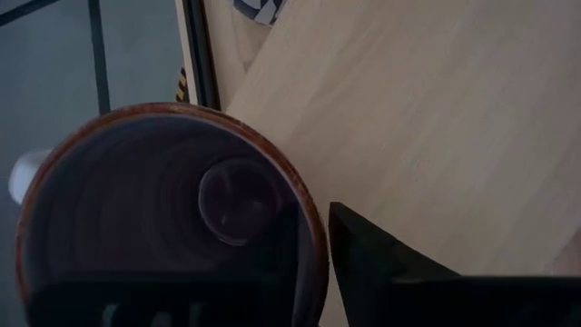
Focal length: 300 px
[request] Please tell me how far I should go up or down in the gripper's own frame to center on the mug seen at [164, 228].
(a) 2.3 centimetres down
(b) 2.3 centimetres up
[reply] a
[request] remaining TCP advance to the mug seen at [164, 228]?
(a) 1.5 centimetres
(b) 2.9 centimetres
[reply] b
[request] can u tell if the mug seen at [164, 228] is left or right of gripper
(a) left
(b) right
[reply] a
